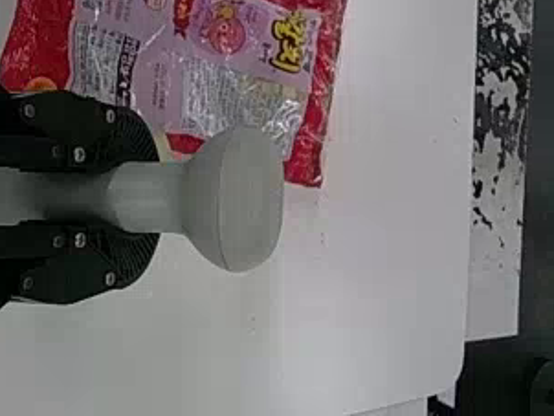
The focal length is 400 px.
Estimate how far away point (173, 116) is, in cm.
27.8
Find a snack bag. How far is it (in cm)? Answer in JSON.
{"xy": [204, 50], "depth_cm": 29.3}
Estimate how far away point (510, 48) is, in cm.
176.6
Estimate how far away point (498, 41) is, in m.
1.723
